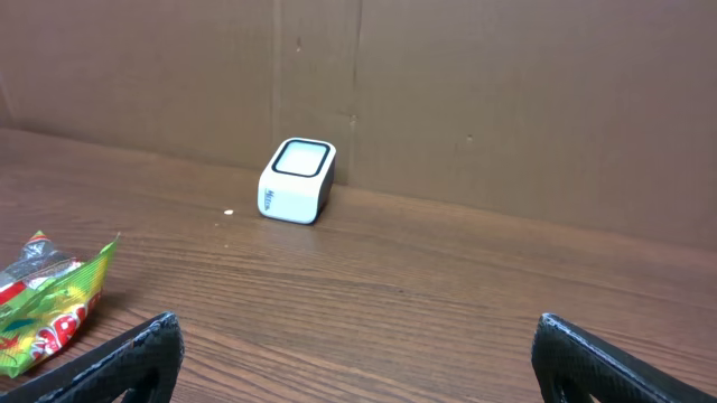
Measured sideways from the fingers, the position of the green snack packet at (50,284) is 24 cm to the left.
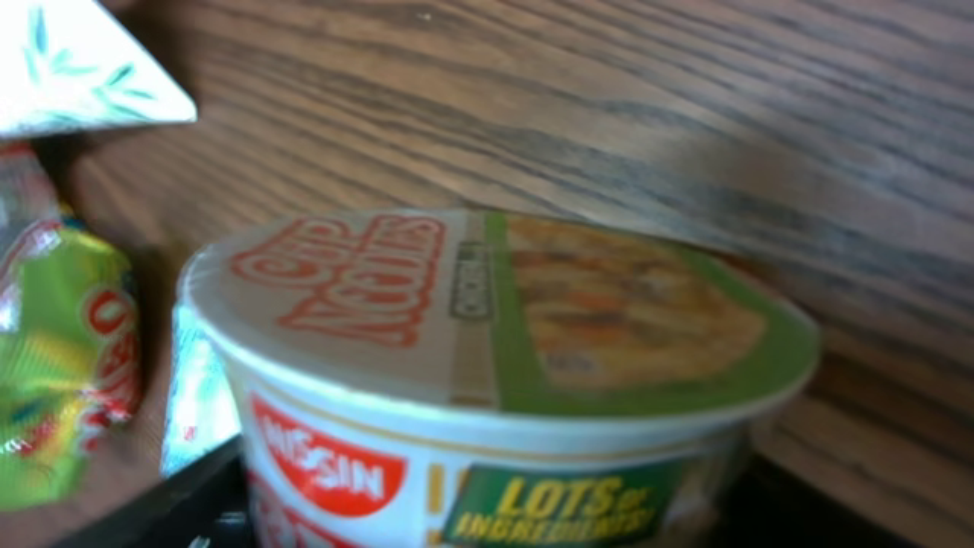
Measured sideways from the fingers, the position of the pale white packet at (82,81) is 15 cm to the left.
